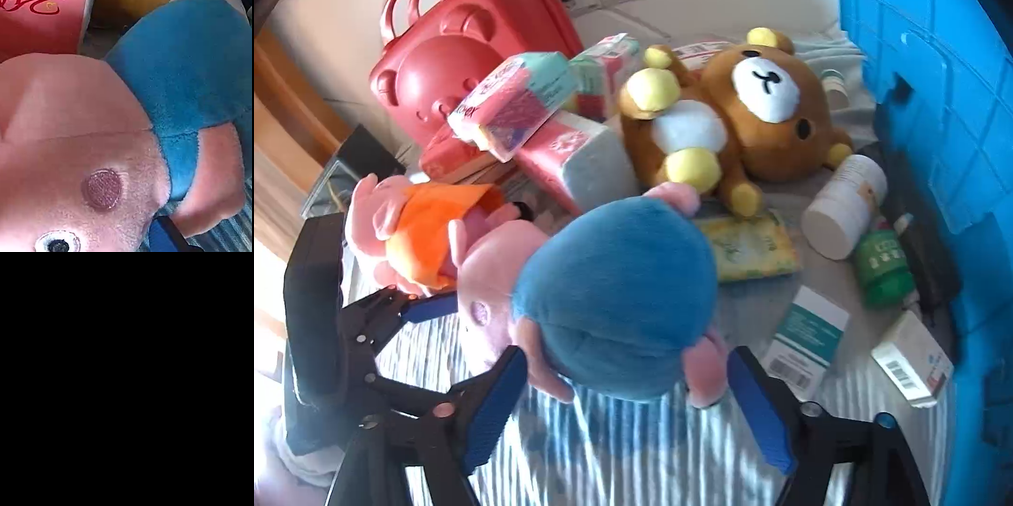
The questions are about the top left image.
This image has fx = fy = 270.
Q1. What is the depth value of the blue shirt at column 206, row 66? Tell me briefly.
A1. Around 111 mm.

Q2. From the camera, how far is pixel column 9, row 201? Tell me briefly.
A2. Looks like 82 mm.

Q3. distance from pixel column 9, row 201 to the blue shirt at column 206, row 66? Tell me briefly.
A3. Around 94 mm, point to point.

Q4. Pixel column 251, row 69: how much farther than pixel column 63, row 230? Tell me briefly.
A4. Looks like 28 mm.

Q5. please estimate depth for pixel column 142, row 53
Tell me briefly.
A5. I'd say 115 mm.

